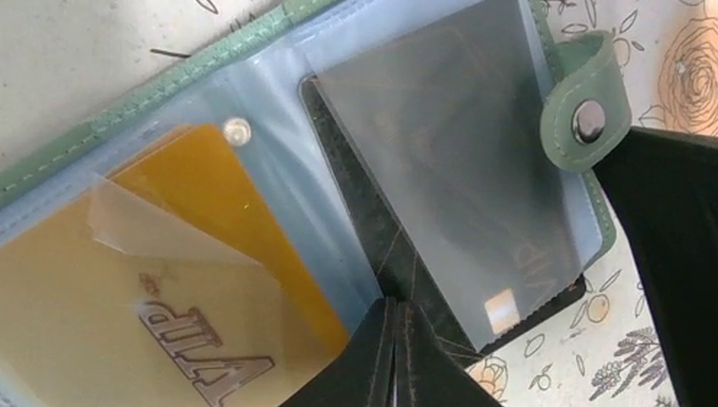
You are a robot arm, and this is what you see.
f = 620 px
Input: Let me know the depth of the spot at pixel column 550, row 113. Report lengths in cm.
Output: It's roughly 13.4cm from the lens.
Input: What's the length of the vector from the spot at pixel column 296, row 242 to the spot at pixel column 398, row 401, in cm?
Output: It comes to 5.3cm.
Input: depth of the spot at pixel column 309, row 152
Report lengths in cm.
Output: The camera is 13.1cm from the spot at pixel column 309, row 152.
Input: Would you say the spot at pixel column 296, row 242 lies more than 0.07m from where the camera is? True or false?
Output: true
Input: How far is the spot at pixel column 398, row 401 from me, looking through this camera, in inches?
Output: Estimated at 3.4in.
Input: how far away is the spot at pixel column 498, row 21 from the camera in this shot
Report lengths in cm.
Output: Roughly 14.5cm from the viewpoint.
